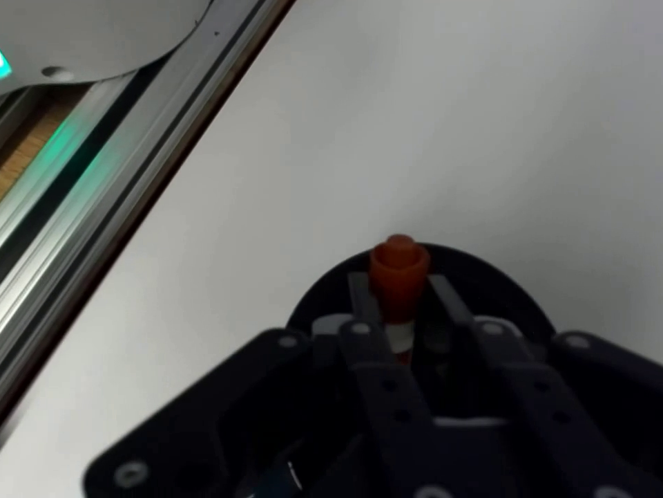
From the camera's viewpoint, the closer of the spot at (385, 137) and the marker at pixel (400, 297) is the marker at pixel (400, 297).
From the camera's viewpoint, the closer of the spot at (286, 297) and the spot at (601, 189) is the spot at (286, 297).
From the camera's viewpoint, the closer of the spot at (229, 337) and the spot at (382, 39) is the spot at (229, 337).
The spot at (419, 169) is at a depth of thirty centimetres.
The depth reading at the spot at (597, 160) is thirty-two centimetres.
